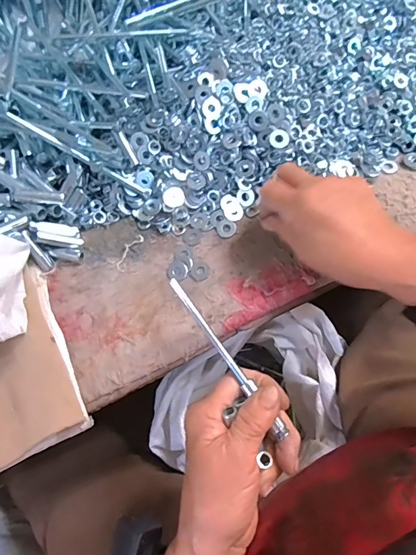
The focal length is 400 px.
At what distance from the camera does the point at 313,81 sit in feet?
1.300

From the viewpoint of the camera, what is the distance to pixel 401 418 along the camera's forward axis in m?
0.456

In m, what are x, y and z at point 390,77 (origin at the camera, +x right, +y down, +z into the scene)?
(0.185, -0.202, 0.407)

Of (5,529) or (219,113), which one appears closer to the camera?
(219,113)

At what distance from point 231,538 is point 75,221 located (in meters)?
0.297

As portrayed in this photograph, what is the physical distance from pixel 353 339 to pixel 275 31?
0.377 metres

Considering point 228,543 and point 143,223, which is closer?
point 228,543

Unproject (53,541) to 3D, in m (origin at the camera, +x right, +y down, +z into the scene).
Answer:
(-0.165, 0.281, 0.429)

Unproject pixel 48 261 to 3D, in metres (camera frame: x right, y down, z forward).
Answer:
(-0.154, -0.015, 0.387)

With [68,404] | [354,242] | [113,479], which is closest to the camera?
[354,242]

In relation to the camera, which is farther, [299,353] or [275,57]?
[299,353]

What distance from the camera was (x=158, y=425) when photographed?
1.494 ft

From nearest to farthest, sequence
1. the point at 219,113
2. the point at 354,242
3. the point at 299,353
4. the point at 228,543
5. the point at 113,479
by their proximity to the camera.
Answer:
the point at 228,543, the point at 354,242, the point at 219,113, the point at 113,479, the point at 299,353

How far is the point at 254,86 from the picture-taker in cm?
38.8

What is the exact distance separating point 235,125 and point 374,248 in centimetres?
18.4

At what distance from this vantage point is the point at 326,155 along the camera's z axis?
39.7 centimetres

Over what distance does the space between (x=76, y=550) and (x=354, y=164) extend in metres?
0.489

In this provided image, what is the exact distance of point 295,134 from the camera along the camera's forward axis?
1.274 ft

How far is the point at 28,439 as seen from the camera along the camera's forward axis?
0.323m

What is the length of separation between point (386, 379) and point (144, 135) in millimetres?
387

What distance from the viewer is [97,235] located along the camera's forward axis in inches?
15.89

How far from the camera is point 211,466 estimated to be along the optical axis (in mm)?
264

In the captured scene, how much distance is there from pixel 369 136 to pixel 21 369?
397 millimetres
